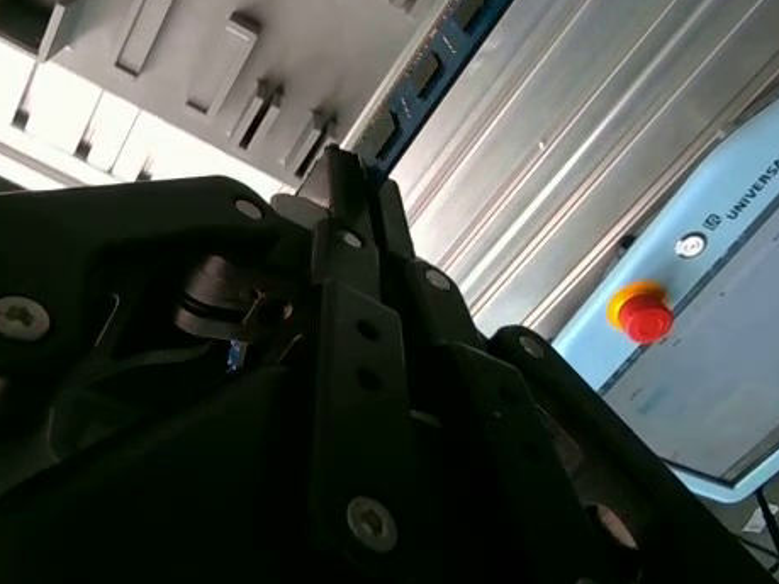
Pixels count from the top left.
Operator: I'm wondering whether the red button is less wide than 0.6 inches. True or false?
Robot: False
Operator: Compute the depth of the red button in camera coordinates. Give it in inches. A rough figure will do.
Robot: I'd say 16 inches.
